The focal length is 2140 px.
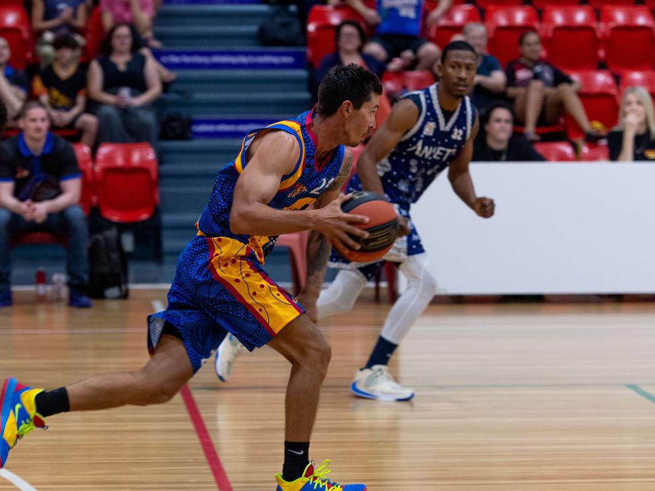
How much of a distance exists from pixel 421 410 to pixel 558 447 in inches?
58.1

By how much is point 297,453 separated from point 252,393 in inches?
152

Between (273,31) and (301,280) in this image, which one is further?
(273,31)

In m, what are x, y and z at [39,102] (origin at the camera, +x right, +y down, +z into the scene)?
(-2.41, -1.20, 17.90)

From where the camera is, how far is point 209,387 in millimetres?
11440

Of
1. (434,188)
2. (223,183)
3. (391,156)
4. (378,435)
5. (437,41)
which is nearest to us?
(223,183)

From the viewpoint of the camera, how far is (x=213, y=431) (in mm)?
9526

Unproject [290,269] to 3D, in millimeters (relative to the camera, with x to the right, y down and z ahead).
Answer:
(-330, 215, 18970)

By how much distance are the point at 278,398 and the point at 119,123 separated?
29.5ft

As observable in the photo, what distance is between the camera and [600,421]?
385 inches

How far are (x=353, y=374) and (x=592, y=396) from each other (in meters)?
1.68

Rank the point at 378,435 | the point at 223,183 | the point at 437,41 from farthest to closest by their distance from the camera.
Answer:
1. the point at 437,41
2. the point at 378,435
3. the point at 223,183

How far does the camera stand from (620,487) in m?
7.80

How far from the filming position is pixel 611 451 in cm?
877

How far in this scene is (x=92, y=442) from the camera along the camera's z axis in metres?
9.04

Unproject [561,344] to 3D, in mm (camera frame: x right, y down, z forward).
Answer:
(1501, 631, 13689)

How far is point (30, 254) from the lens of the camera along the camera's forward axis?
19683mm

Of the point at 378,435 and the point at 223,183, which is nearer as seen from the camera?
the point at 223,183

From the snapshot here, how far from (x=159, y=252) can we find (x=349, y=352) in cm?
690

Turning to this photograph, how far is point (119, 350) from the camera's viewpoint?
13.1 metres

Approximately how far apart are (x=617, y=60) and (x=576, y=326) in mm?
8004

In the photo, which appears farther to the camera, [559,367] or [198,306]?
[559,367]

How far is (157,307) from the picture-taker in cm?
1613
